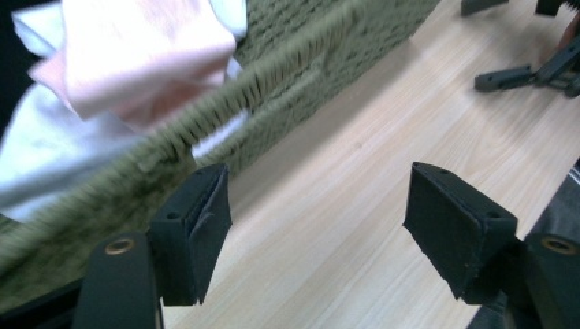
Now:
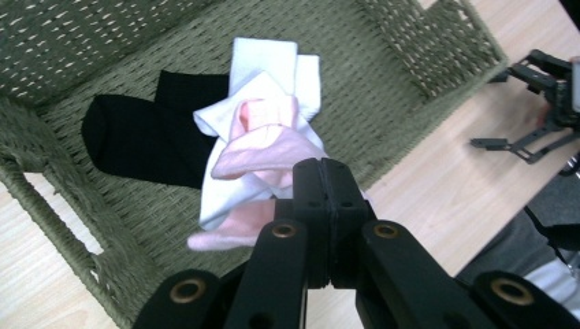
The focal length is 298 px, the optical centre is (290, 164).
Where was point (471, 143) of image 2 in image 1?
[476, 87]
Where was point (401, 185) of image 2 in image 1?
[385, 147]
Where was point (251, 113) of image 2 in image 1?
out of view
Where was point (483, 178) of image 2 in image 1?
[503, 136]
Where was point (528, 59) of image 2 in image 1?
out of view
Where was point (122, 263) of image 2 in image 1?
out of view
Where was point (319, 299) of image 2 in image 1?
out of view
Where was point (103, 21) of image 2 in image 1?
out of view
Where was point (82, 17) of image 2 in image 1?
out of view
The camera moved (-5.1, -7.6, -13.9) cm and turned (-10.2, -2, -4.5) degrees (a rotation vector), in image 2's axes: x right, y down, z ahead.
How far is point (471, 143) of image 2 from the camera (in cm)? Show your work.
Same point in image 1: (476, 87)
Lens distortion: small
Corrected for the turn = (476, 87) rotated by (10.2, 2, 4.5) degrees = (511, 41)
Shift in y = 41 - 143 = -102 px
Pixels from centre = 41 - 164 = -123 px
Depth = (focal length * move down - pixels from centre * move ahead) / shift = (298 * (-7.6) - (-123) * (-13.9)) / (-102) = (-2264.8 - 1709.7) / (-102) = -3974.5 / (-102) = 39.0 cm
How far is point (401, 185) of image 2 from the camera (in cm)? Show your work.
Same point in image 1: (385, 147)
Lens distortion: small
Corrected for the turn = (385, 147) rotated by (10.2, 2, 4.5) degrees = (402, 100)
Shift in y = 100 - 185 = -85 px
Pixels from centre = 100 - 164 = -64 px
Depth = (focal length * move down - pixels from centre * move ahead) / shift = (298 * (-7.6) - (-64) * (-13.9)) / (-85) = (-2264.8 - 889.6) / (-85) = -3154.4 / (-85) = 37.1 cm
